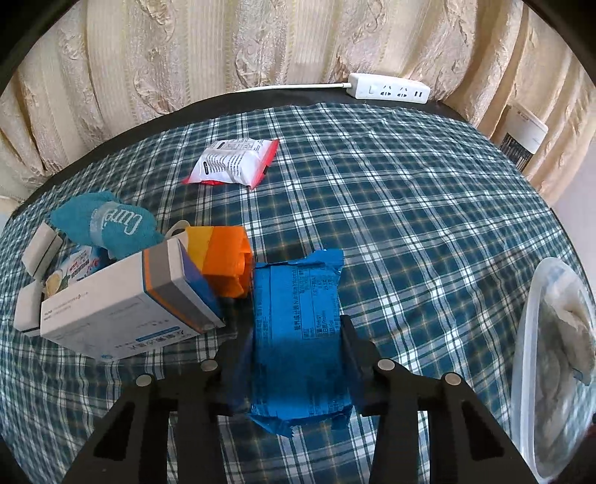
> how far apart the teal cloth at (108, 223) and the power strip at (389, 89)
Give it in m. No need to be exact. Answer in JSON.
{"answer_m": 0.45}
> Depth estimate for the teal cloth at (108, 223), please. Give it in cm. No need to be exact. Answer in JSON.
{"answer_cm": 10}
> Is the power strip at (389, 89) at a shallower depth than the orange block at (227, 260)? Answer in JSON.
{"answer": false}
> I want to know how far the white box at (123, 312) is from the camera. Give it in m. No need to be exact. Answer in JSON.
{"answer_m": 0.07}
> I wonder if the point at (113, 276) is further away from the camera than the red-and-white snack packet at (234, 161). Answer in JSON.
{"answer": false}
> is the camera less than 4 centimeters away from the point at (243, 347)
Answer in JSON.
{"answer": false}
